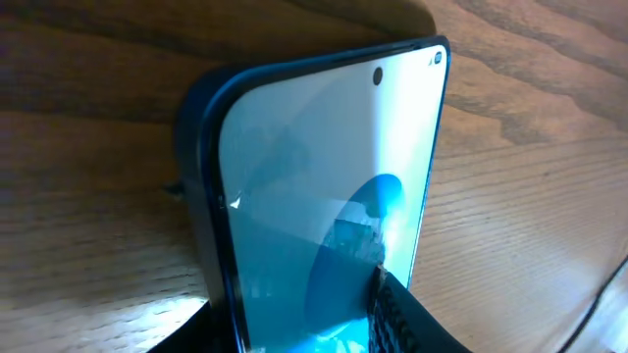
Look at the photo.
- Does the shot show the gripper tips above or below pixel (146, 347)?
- Above.
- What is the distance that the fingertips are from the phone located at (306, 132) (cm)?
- Approx. 5.2 centimetres.
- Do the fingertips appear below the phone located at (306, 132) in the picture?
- Yes.
